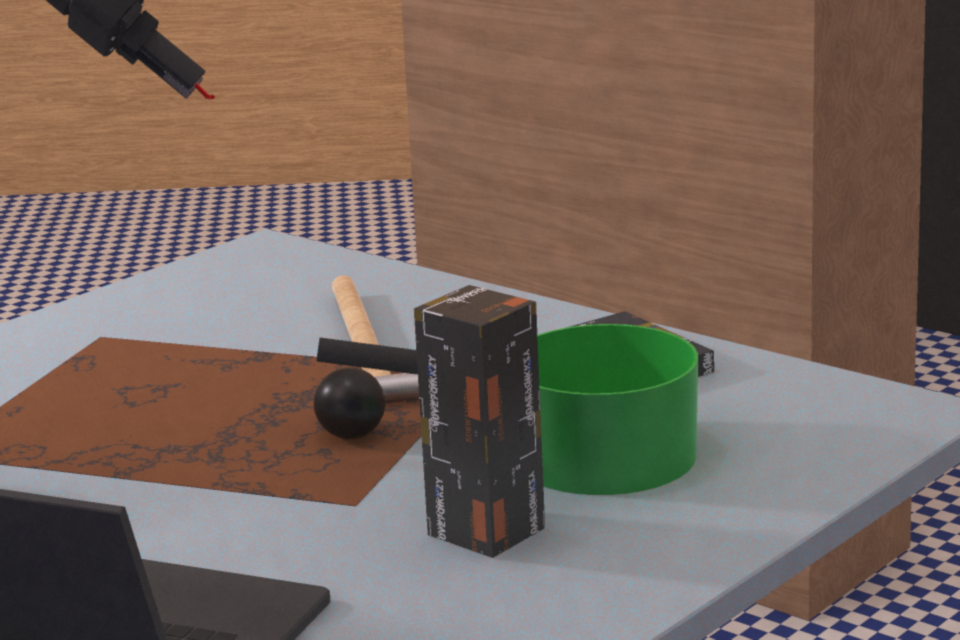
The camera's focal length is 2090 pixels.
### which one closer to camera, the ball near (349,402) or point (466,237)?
The ball near (349,402) is the nearer one.

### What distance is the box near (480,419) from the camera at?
Estimated at 5.4 ft.

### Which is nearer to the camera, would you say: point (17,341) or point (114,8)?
Point (114,8) is nearer.

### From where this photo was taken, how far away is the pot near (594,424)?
It's about 5.8 ft away.

